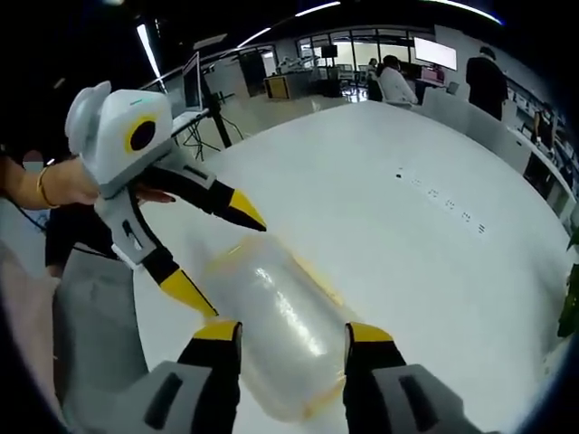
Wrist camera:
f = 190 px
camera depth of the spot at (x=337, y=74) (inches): 138.9
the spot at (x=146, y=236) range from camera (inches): 4.4
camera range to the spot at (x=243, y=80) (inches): 163.3
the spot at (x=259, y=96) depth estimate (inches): 183.9
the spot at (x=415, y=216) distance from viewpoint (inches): 10.8
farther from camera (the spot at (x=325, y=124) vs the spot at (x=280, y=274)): spot at (x=325, y=124)
